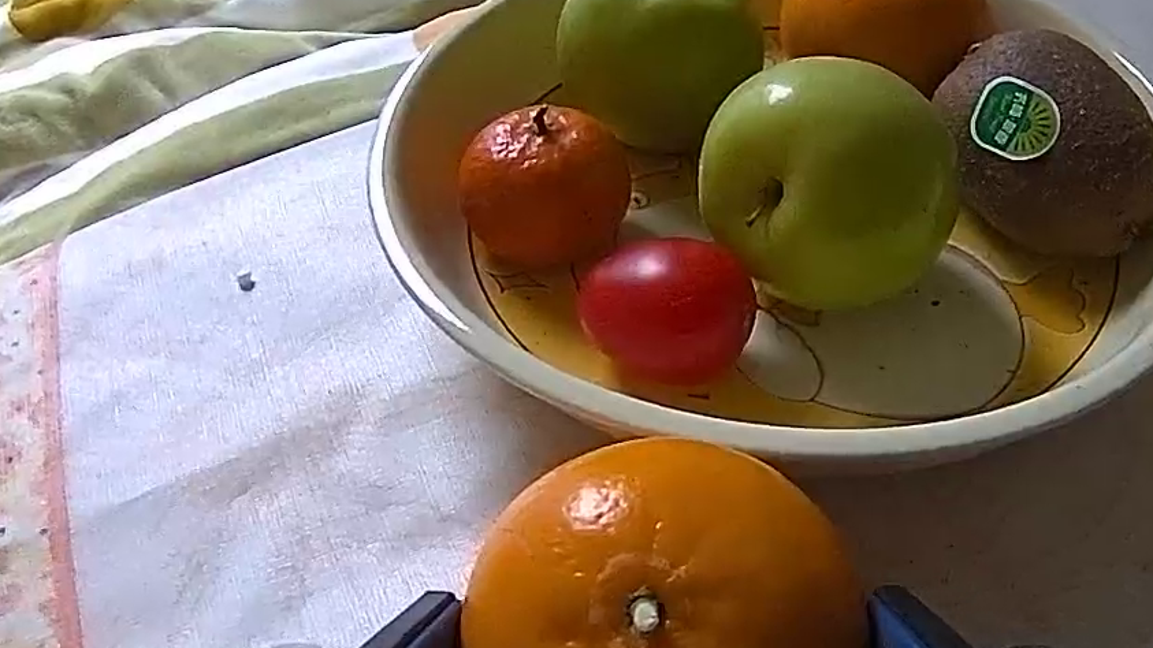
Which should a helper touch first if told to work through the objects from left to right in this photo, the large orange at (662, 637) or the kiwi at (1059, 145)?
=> the large orange
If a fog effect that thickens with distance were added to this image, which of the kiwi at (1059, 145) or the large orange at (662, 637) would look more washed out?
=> the kiwi
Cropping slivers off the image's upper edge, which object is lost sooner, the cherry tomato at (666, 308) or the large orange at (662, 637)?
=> the cherry tomato
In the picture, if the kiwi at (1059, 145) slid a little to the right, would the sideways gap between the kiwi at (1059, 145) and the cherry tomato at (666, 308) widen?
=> yes
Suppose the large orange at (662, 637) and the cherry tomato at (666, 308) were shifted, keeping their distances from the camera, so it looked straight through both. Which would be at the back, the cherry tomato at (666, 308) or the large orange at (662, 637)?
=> the cherry tomato
